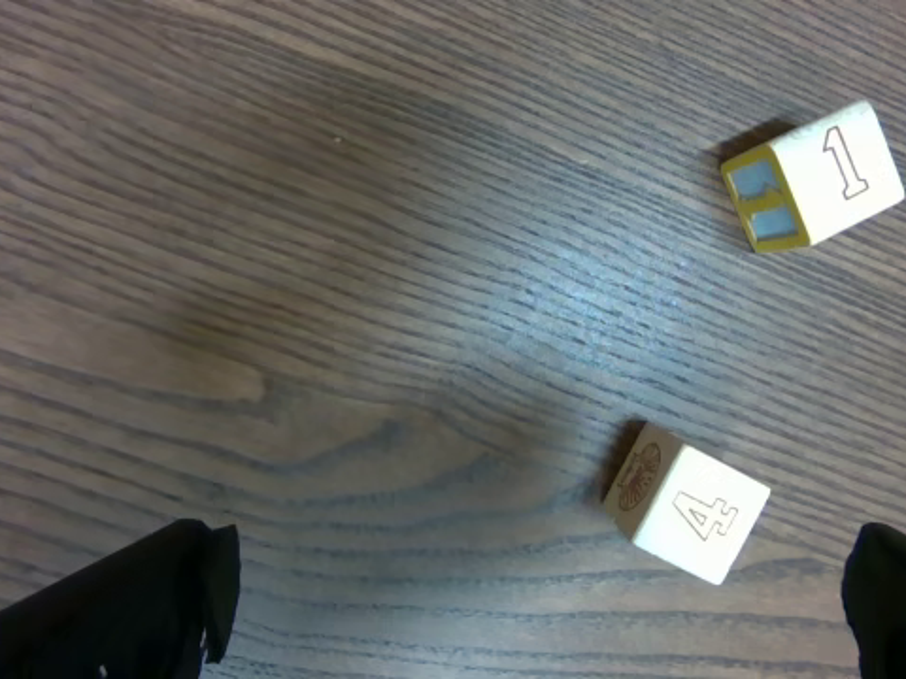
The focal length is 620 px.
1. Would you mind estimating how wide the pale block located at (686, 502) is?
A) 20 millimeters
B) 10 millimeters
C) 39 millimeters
C)
